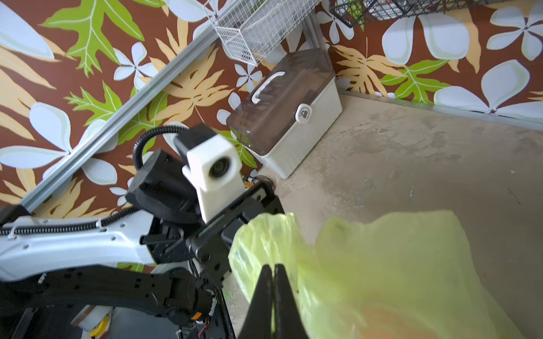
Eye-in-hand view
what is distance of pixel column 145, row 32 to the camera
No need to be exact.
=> about 462 millimetres
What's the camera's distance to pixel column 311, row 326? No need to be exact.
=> about 107 millimetres
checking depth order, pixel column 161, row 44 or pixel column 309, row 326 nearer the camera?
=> pixel column 309, row 326
